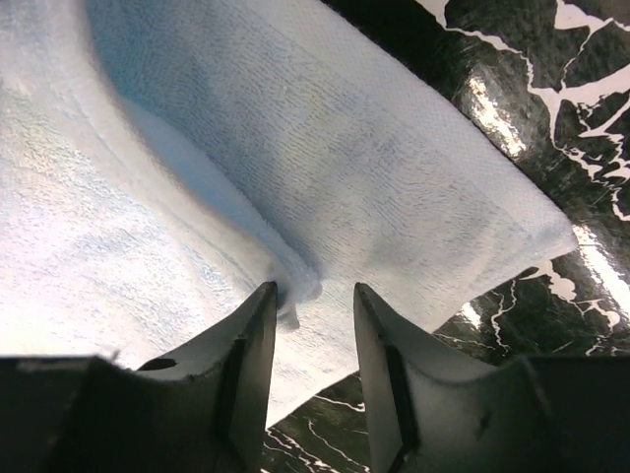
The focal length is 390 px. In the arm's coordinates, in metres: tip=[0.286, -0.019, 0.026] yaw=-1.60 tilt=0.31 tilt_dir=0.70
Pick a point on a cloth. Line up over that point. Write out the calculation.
Cloth: at (270, 148)
Going straight down, the gripper lands at: (322, 264)
Offset right in the picture: about -0.018 m
Offset up in the picture: about 0.050 m
Picture right, in the arm's axes = (cos(yaw), sin(yaw)) = (cos(-1.60), sin(-1.60)) = (-0.029, -1.000)
Picture up, in the arm's axes = (-sin(yaw), cos(yaw)) = (1.000, -0.029)
Move = offset right * picture right + offset up * picture up = -0.018 * (-0.029, -1.000) + 0.050 * (1.000, -0.029) = (0.051, 0.017) m
Goal = tip + move = (0.286, -0.019) + (0.051, 0.017) = (0.337, -0.002) m
Distance to move = sqrt(0.051^2 + 0.017^2) = 0.054 m
Lined up to begin with (within 0.02 m)? 0.054 >= 0.02, so no
